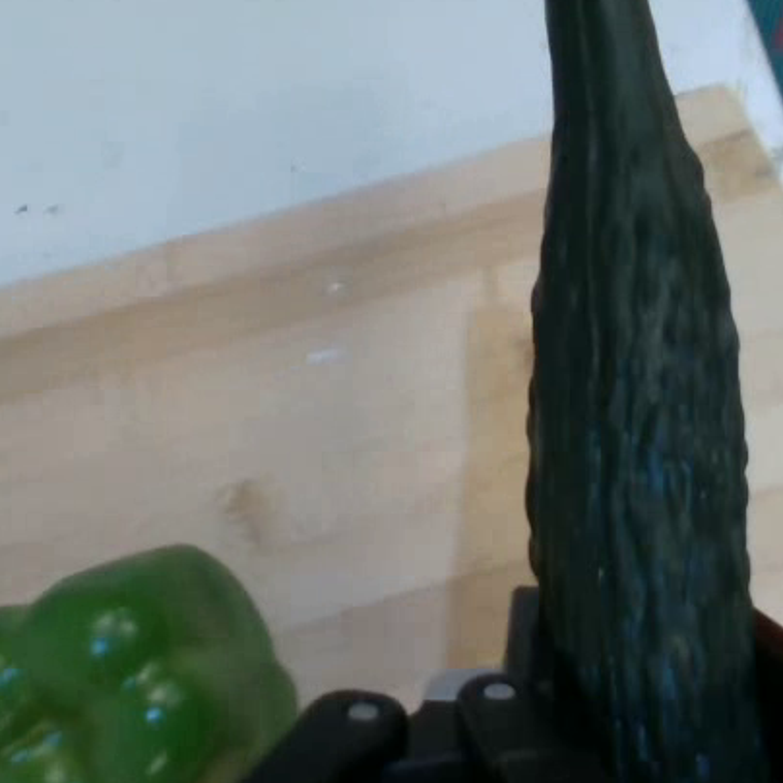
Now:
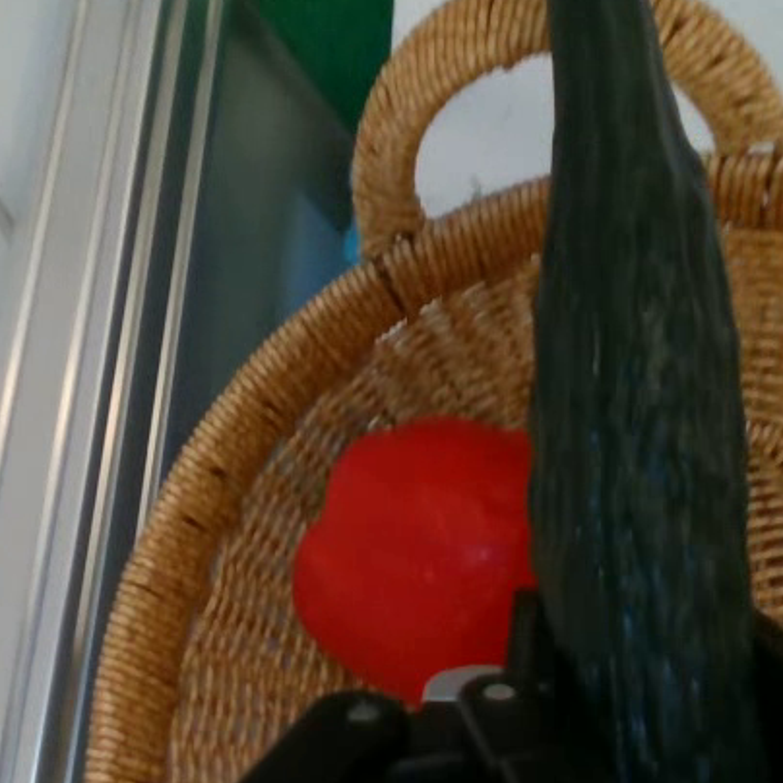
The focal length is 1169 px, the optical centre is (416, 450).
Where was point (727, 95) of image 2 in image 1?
out of view
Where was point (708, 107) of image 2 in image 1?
out of view
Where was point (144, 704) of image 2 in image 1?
out of view
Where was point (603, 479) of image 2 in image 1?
moved
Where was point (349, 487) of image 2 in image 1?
out of view
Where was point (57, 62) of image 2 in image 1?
out of view
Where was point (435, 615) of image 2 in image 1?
out of view
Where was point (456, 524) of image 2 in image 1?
out of view
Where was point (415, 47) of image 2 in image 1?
out of view
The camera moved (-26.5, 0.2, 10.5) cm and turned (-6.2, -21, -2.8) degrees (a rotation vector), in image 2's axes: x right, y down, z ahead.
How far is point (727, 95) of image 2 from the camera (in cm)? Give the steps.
Match in image 1: out of view, so can't triangulate
Estimated depth ≈ 27.5 cm
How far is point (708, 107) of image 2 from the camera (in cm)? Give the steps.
Match in image 1: out of view, so can't triangulate
Estimated depth ≈ 27.9 cm
